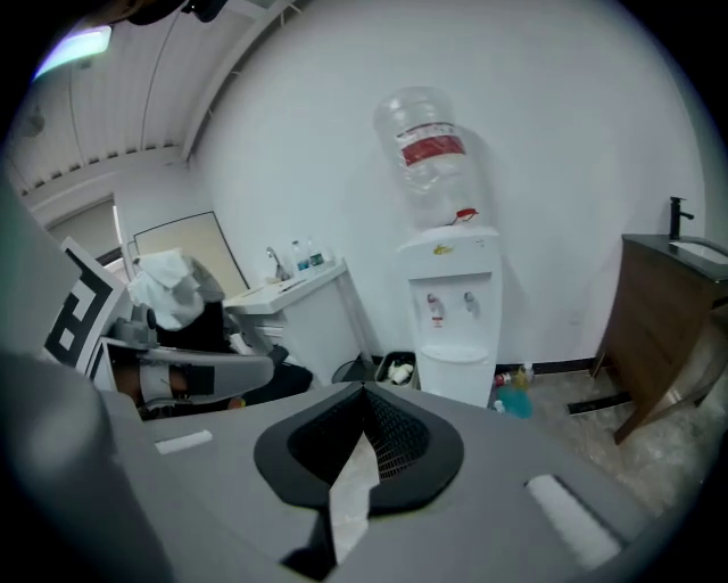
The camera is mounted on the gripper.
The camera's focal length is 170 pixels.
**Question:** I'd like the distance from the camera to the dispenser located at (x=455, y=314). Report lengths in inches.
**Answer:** 20.2 in

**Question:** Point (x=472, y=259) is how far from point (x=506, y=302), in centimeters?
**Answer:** 42.8 cm

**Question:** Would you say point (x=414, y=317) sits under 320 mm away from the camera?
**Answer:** no

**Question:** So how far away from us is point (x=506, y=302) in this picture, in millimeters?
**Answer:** 627 mm

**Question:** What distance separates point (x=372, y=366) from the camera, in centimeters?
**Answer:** 113.4 cm

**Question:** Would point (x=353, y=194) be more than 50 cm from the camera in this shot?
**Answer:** yes

